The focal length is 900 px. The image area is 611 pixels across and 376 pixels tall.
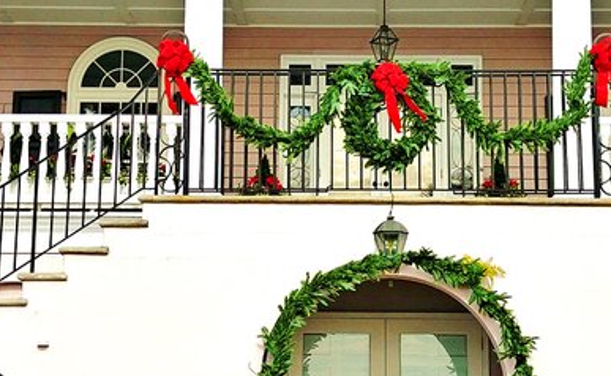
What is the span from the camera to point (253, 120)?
7.88 metres

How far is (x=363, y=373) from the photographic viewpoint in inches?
372

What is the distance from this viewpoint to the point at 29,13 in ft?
42.5

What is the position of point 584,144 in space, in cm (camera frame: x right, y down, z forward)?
(277, -43, 878)

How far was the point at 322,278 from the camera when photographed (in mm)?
7158

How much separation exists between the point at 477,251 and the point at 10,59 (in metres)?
8.49

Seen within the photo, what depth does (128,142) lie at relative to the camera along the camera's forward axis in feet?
32.9

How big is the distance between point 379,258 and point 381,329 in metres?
2.51

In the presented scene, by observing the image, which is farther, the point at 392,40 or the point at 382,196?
the point at 392,40

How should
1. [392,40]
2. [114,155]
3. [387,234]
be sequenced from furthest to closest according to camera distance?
[392,40] → [114,155] → [387,234]

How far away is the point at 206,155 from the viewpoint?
369 inches

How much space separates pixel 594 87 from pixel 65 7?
7.70 m

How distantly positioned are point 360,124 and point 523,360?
2.38 m

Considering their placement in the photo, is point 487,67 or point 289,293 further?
point 487,67

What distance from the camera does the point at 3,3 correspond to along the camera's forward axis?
12684mm

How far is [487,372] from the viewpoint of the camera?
938 cm

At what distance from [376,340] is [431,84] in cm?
310

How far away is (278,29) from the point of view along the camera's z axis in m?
13.0

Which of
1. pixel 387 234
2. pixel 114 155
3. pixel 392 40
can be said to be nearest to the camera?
pixel 387 234

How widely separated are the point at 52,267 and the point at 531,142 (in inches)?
171

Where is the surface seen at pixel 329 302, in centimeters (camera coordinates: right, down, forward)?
(20, 94, 734)

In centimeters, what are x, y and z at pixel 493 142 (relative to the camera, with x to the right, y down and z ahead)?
(160, -38, 761)

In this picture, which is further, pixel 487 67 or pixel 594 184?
pixel 487 67
